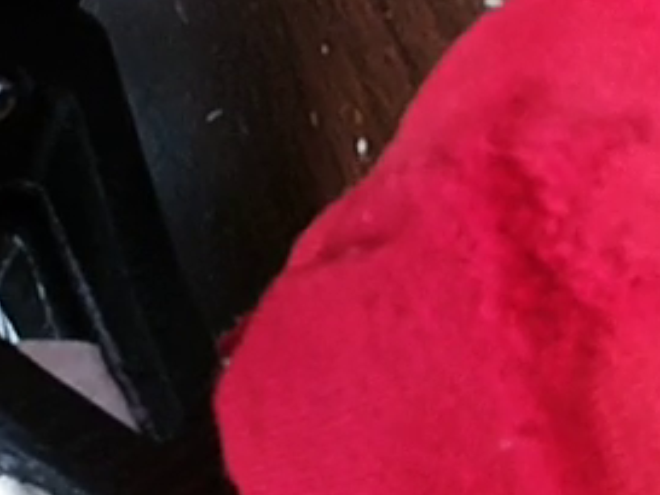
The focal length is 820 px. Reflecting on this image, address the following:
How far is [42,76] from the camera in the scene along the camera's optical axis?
10.2cm

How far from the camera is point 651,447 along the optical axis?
0.047m

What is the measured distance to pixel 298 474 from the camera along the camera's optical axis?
0.063 m

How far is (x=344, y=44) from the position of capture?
0.305 ft

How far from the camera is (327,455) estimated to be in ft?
0.203

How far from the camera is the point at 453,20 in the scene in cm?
8.0

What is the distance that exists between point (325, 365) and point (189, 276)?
64 millimetres

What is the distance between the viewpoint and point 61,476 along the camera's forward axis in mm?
77

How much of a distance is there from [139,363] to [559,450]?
0.200ft

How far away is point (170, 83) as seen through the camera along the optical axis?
0.127 meters

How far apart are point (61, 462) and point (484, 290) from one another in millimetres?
48

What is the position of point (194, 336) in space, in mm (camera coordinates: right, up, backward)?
(-17, -11, -102)

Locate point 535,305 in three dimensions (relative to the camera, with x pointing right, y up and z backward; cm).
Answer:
(1.3, -0.4, -5.1)

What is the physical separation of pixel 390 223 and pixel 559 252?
0.013 metres

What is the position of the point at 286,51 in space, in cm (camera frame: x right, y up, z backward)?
(-0.5, 2.5, -10.2)

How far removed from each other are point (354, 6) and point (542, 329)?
5.3 centimetres

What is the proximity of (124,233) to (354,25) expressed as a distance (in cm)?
3.9

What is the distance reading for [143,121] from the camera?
0.438 feet
